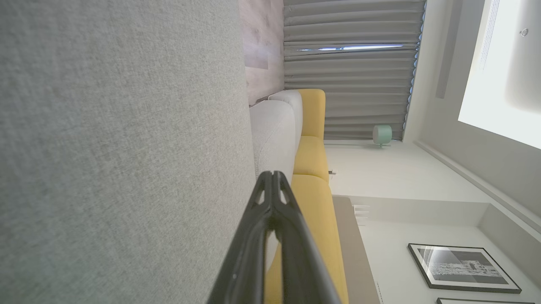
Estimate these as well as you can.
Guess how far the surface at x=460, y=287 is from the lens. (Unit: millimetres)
Estimated at 1339 mm.

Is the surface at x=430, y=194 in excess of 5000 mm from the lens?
No.

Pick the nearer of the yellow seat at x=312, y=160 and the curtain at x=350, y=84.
Looks like the yellow seat.

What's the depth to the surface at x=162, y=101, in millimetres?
Approximately 147 mm.

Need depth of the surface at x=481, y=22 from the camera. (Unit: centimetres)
211.9 cm from the camera.

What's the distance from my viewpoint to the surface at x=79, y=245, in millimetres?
About 97 mm from the camera.

